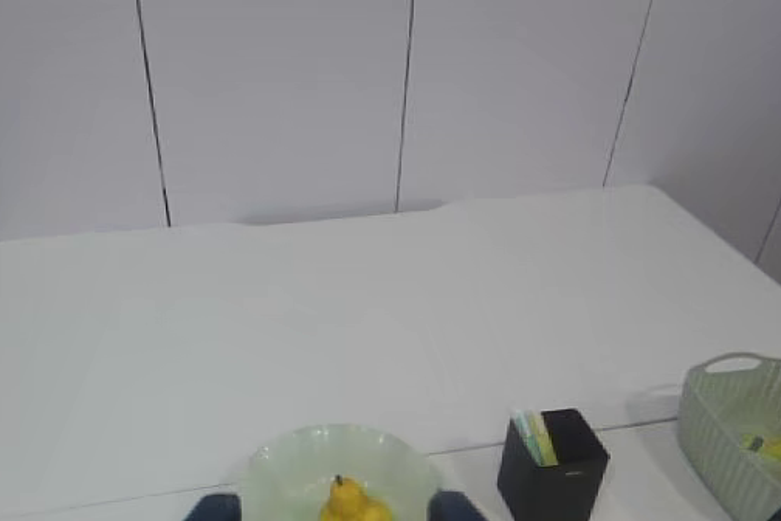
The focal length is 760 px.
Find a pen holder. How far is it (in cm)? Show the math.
Position in the image: (550, 496)
Opposite edges: (498, 477), (606, 464)
Size in pixels = √((606 - 498)² + (477 - 464)²) = 109 px
Real size ≈ 11.7 cm
Depth = focal length × real size / size in pixels = 760 × 11.7 / 109 = 81.6 cm
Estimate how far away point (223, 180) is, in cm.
127.1
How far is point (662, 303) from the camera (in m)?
1.122
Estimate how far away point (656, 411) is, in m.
0.940
